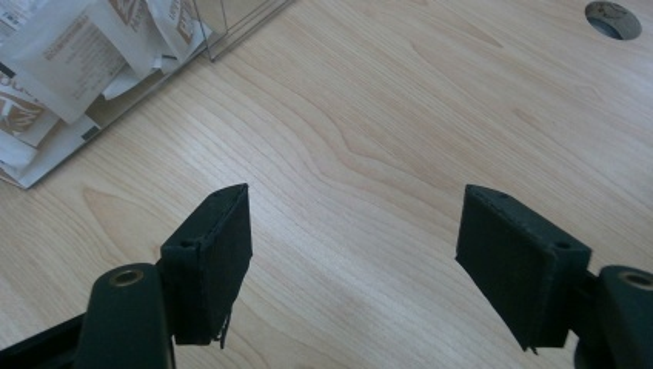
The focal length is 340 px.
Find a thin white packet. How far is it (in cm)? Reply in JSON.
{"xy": [63, 59], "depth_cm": 16.2}
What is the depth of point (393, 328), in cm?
17.6
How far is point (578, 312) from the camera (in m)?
0.067
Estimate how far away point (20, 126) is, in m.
0.165
